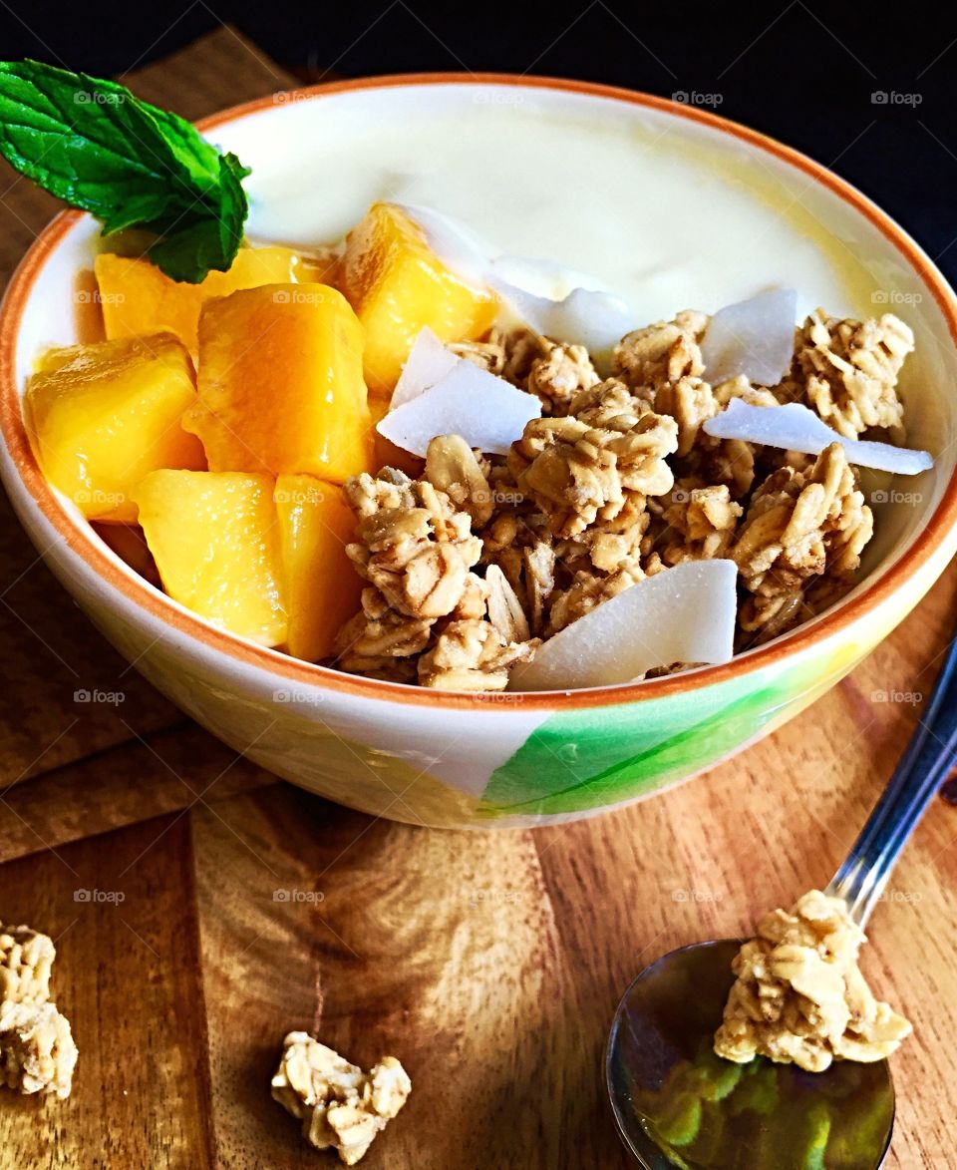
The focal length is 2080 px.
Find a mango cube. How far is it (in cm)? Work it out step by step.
Pixel: (177, 301)
Endpoints: (101, 305), (314, 265)
Size in the image = sqrt((314 - 101)^2 + (305 - 265)^2) = 217 px
Physical size: about 3.3 cm
Distance = focal length * physical size / size in the image = 2080 * 3.3 / 217 = 31.6 cm
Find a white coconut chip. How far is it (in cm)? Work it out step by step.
Pixel: (530, 283)
Endpoints: (399, 206), (621, 337)
Size in the image = sqrt((621 - 399)^2 + (337 - 206)^2) = 258 px
Physical size: about 4.0 cm
Distance = focal length * physical size / size in the image = 2080 * 4.0 / 258 = 32.2 cm
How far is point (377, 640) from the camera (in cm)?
27.0
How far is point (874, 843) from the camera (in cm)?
30.6
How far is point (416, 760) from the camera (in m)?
0.264
